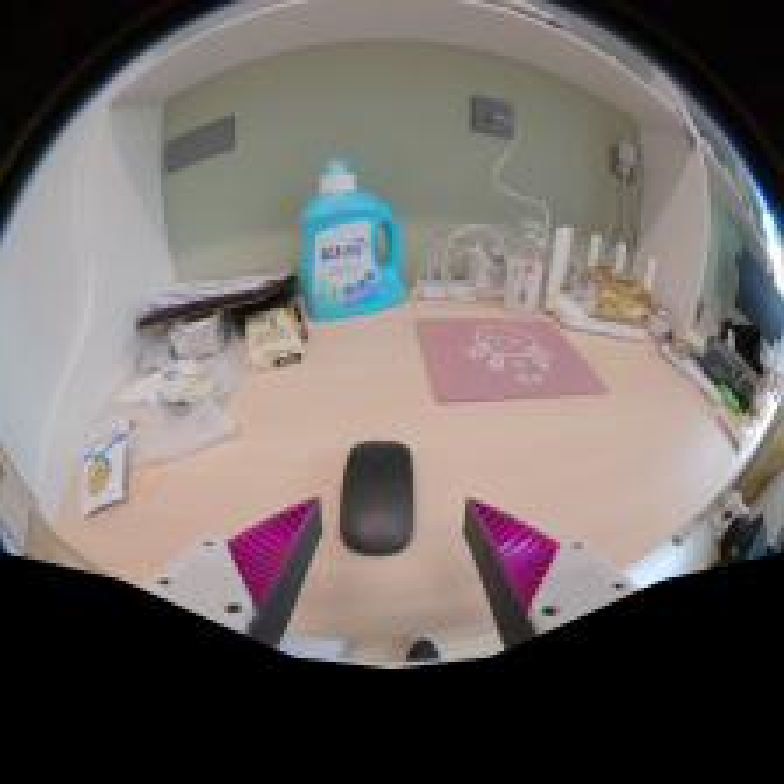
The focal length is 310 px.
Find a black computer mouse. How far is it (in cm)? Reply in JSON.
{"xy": [376, 495], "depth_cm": 22.5}
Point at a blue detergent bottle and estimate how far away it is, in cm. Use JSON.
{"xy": [344, 246], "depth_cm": 44.1}
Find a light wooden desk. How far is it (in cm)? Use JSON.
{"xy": [526, 456], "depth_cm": 28.1}
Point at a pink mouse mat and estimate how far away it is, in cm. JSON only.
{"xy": [512, 358], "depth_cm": 41.4}
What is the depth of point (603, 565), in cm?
7.4
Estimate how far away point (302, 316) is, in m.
0.52
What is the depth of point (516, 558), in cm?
9.5
